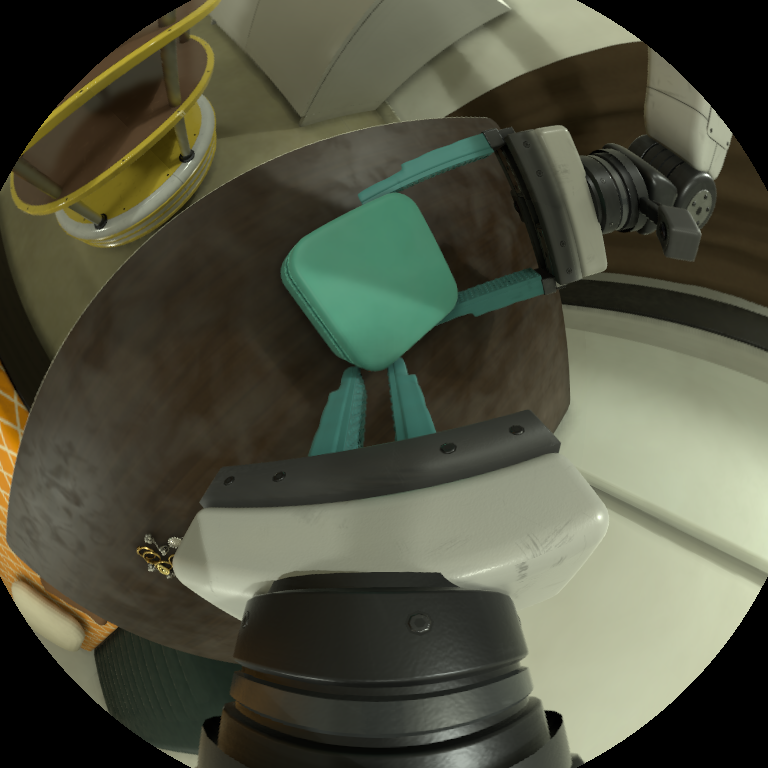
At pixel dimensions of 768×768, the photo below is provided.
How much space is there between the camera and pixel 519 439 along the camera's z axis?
0.062 meters

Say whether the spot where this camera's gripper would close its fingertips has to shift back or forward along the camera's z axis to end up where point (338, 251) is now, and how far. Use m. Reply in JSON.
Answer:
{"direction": "back", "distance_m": 0.060}

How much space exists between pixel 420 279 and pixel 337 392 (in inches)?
3.48

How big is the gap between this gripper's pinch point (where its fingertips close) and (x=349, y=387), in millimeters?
40

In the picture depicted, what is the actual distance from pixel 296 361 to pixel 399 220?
0.392 feet

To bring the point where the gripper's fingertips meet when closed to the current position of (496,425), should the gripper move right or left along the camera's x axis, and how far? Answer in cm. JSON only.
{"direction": "right", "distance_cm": 3.8}

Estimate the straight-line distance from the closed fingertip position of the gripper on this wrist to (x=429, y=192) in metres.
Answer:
0.182

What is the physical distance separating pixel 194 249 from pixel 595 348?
0.886 metres

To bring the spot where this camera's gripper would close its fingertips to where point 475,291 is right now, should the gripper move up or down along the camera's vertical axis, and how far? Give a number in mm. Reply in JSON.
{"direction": "up", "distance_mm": 68}

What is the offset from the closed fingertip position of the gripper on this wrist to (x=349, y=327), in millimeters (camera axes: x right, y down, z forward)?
(-14, -27, -44)

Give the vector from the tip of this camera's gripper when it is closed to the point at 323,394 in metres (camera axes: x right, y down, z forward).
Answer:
(-0.042, 0.013, 0.012)

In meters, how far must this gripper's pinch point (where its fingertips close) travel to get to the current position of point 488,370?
0.171

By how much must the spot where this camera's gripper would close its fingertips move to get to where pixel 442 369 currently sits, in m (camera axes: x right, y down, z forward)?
(0.064, -0.010, 0.069)

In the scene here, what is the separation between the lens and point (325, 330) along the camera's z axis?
0.159m

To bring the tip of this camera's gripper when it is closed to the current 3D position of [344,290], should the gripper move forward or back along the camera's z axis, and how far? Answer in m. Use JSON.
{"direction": "back", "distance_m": 0.052}

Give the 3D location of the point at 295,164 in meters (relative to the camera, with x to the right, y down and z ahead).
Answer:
(-0.065, -0.162, 0.135)

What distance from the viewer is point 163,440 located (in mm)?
138

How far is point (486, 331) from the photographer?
0.276 metres

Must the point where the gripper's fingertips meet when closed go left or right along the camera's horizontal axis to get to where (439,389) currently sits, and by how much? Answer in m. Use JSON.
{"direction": "right", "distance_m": 0.062}

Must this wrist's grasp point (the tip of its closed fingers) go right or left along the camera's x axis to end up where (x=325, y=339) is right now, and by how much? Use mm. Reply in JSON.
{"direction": "left", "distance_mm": 36}
